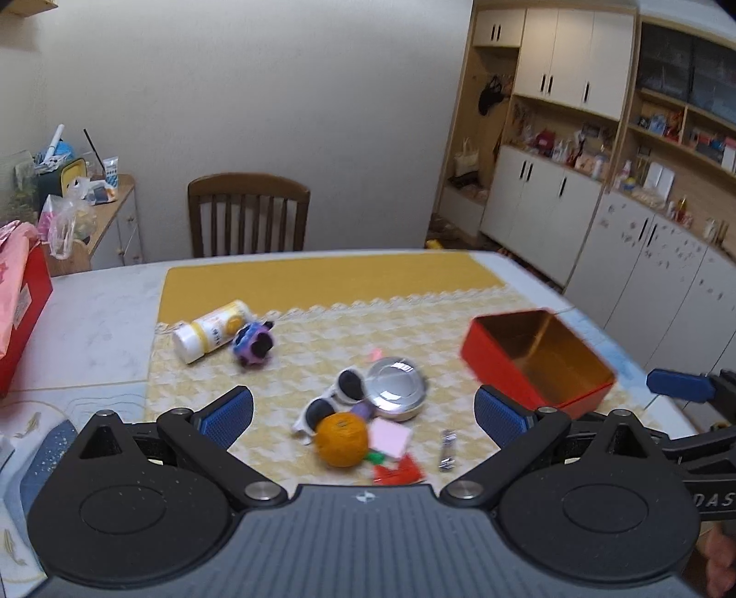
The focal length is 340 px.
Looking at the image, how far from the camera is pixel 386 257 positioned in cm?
72.9

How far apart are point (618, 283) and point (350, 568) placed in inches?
93.46

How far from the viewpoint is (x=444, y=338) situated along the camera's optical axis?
0.527 meters

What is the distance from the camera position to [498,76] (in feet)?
8.488

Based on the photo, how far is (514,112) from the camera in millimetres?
2335

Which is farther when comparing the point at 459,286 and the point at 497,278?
the point at 497,278

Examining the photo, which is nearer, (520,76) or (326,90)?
(326,90)

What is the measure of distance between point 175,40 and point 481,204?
2.670 m

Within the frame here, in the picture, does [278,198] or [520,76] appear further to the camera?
[520,76]

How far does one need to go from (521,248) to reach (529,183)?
1.719ft

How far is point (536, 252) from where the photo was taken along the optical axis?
2369 millimetres

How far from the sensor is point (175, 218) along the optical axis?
43.84 inches

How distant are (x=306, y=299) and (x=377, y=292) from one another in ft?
0.418

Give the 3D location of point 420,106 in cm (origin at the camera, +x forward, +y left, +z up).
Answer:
(126.8, -23.4, 84.4)

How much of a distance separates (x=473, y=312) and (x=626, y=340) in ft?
6.158

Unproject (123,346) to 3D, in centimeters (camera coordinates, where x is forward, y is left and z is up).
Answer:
(39.4, 33.6, -5.5)

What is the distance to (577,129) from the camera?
2.085m

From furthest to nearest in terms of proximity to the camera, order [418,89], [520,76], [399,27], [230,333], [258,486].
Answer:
[520,76]
[418,89]
[399,27]
[230,333]
[258,486]

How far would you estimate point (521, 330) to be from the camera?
536mm

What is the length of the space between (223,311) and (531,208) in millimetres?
2526

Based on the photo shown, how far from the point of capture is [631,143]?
62.92 inches

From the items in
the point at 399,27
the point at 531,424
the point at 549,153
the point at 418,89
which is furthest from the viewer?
the point at 549,153

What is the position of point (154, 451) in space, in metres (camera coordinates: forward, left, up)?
(0.081, 0.061, -0.042)
